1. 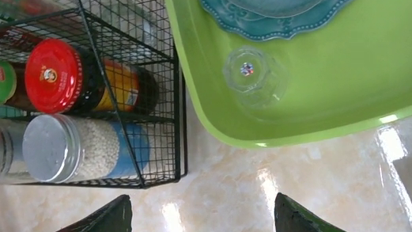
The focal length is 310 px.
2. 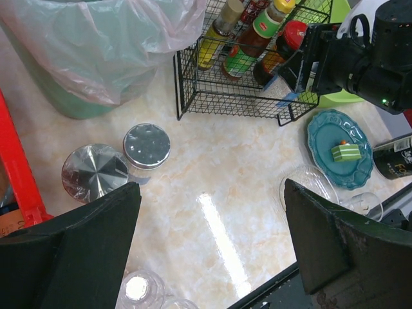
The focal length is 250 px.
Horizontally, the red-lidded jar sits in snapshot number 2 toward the right.
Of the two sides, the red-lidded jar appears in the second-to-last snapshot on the left.
